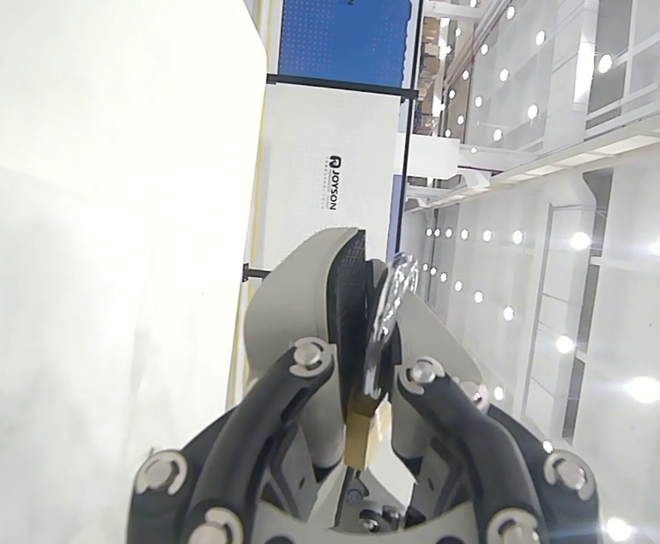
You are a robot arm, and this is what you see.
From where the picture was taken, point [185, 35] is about 0.32 m away.
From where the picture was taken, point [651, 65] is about 6.47 m away.
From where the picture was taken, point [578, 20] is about 8.07 m away.
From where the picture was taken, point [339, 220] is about 3.05 m away.
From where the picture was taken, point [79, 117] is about 0.22 m away.
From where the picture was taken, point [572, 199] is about 9.03 m away.
